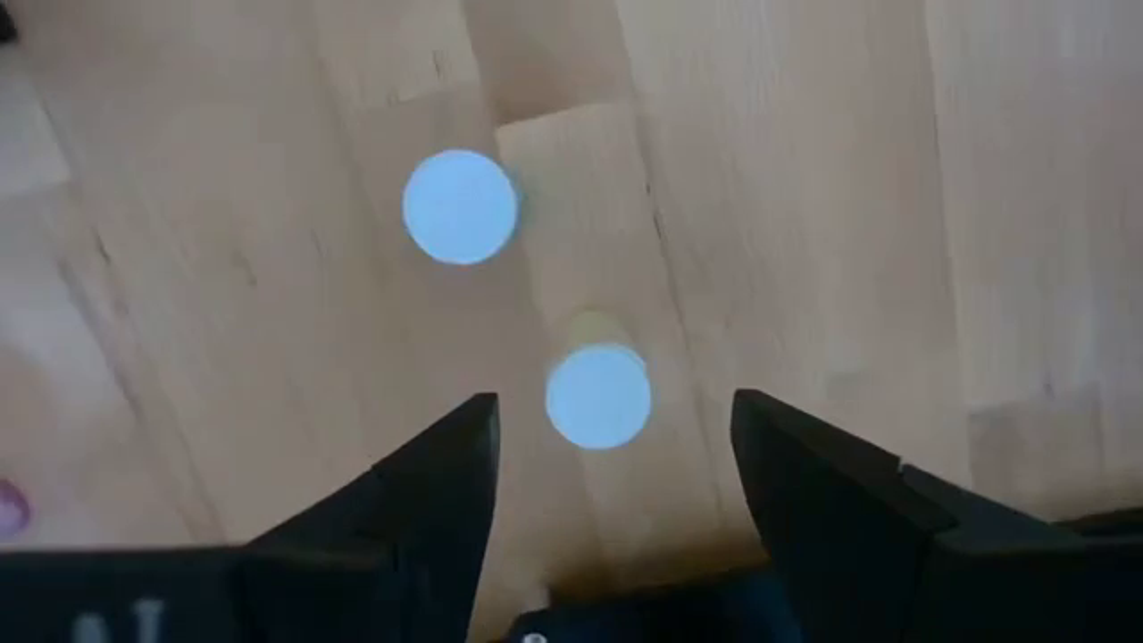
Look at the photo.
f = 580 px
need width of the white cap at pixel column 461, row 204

0.026 m

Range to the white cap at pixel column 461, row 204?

0.130 m

